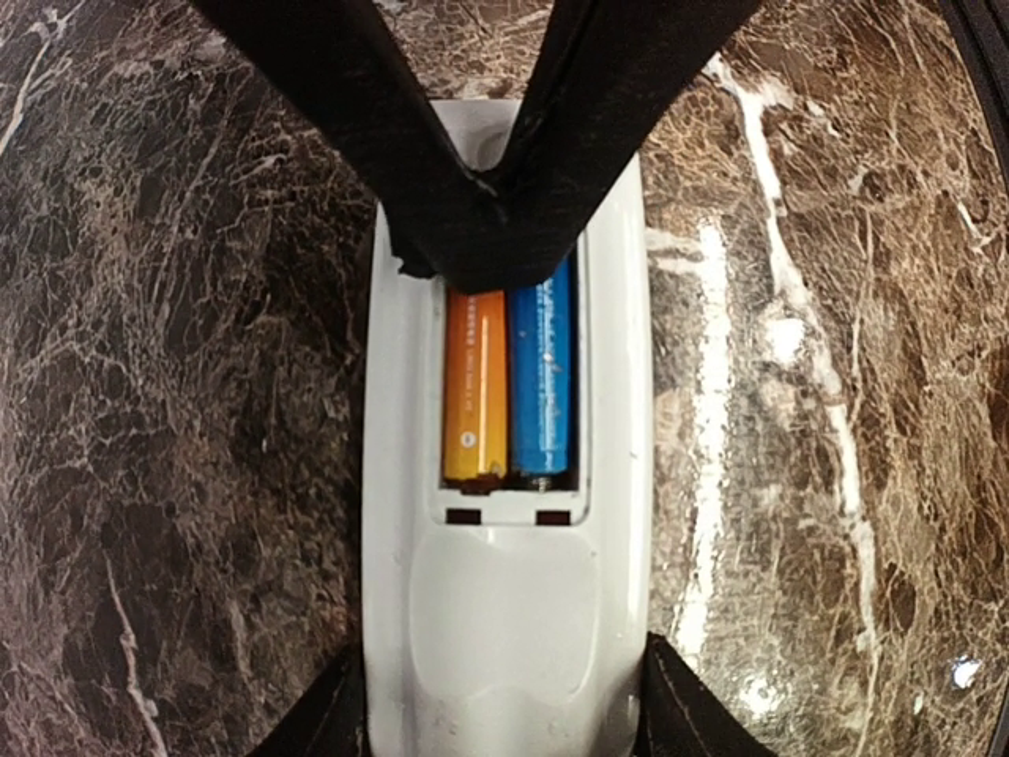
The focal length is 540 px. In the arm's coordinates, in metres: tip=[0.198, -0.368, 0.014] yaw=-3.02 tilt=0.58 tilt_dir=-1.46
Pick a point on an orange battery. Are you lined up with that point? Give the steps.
Orange battery: pixel (475, 453)
Going straight down, the gripper lands at: (504, 667)
Error right in the image ~ -0.004 m
Error up in the image ~ 0.041 m
Image right, in the arm's axes = (cos(yaw), sin(yaw)) = (cos(-3.02), sin(-3.02)) = (-0.993, -0.121)
Image up, in the arm's axes = (-sin(yaw), cos(yaw)) = (0.121, -0.993)
Move = error right * image right + error up * image up = -0.004 * (-0.993, -0.121) + 0.041 * (0.121, -0.993) = (0.009, -0.040) m
New position = tip + move = (0.198, -0.368) + (0.009, -0.040) = (0.207, -0.408) m
Distance to move = sqrt(0.009**2 + (-0.040)**2) = 0.041 m
Lined up (within 0.02 m)? 0.041 >= 0.02, so no
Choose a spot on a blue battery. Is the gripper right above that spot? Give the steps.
Blue battery: pixel (538, 308)
Going straight down, the gripper lands at: (504, 667)
Error right in the image ~ 0.006 m
Error up in the image ~ 0.064 m
Image right, in the arm's axes = (cos(yaw), sin(yaw)) = (cos(-3.02), sin(-3.02)) = (-0.993, -0.121)
Image up, in the arm's axes = (-sin(yaw), cos(yaw)) = (0.121, -0.993)
Move = error right * image right + error up * image up = 0.006 * (-0.993, -0.121) + 0.064 * (0.121, -0.993) = (0.002, -0.064) m
New position = tip + move = (0.198, -0.368) + (0.002, -0.064) = (0.200, -0.432) m
Distance to move = sqrt(0.002**2 + (-0.064)**2) = 0.064 m
Lined up (within 0.02 m)? 0.064 >= 0.02, so no
